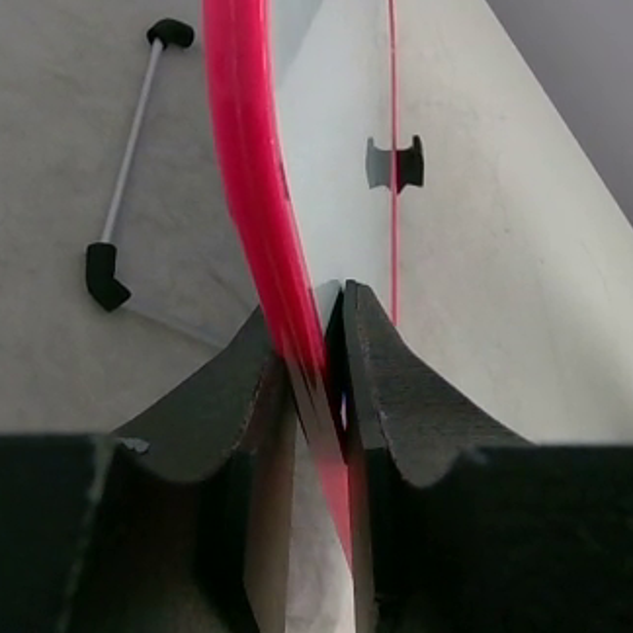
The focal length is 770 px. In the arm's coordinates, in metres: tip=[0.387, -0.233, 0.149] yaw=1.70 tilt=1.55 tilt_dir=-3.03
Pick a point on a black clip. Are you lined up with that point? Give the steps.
Black clip: pixel (411, 167)
Where the gripper would land if lowered vertically: (10, 476)
Gap right in the picture ≈ 0.188 m
Gap up in the picture ≈ 0.229 m
Picture right, in the arm's axes = (cos(yaw), sin(yaw)) = (cos(1.70), sin(1.70)) = (-0.129, 0.992)
Picture up, in the arm's axes = (-sin(yaw), cos(yaw)) = (-0.992, -0.129)
Move = gap right × picture right + gap up × picture up = 0.188 × (-0.129, 0.992) + 0.229 × (-0.992, -0.129) = (-0.251, 0.157) m
New position = tip + move = (0.387, -0.233) + (-0.251, 0.157) = (0.136, -0.076) m
Distance to move = √((-0.251)² + 0.157²) = 0.296 m
Lined up (within 0.02 m)? 0.296 ≥ 0.02, so no
